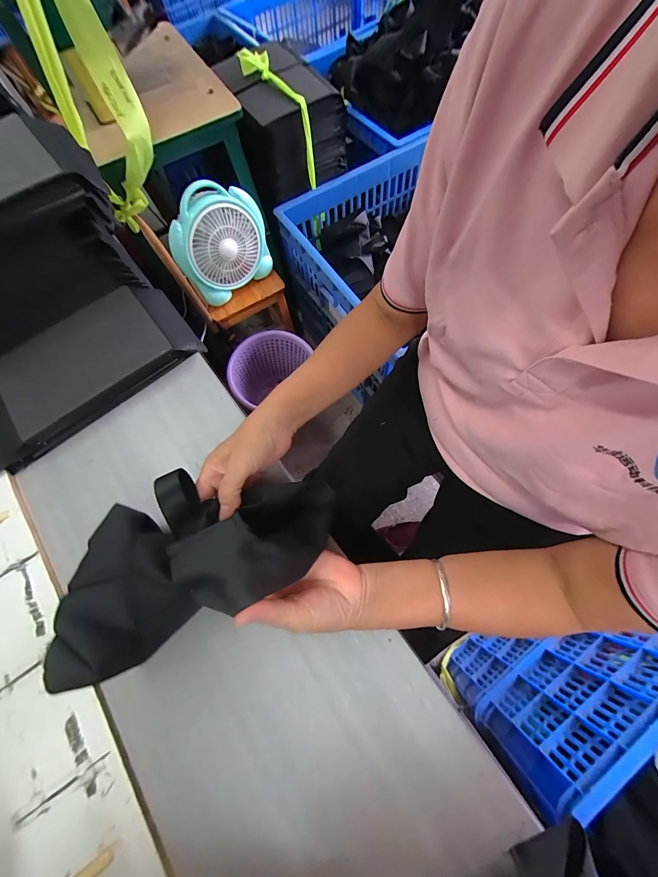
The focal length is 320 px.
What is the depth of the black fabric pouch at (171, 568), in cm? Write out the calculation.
Endpoints: (46, 650), (334, 504)
True size ≈ 31.1 cm
Apparent size = √((334 − 46)² + (650 − 504)²) = 323 px
Distance = focal length × true size ÷ apparent size = 320 × 31.1 ÷ 323 = 30.8 cm
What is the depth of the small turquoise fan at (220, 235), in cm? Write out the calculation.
Endpoints: (191, 182), (256, 280)
True size ≈ 29.2 cm
Apparent size = √((256 − 191)² + (280 − 182)²) = 118 px
Distance = focal length × true size ÷ apparent size = 320 × 29.2 ÷ 118 = 79.2 cm
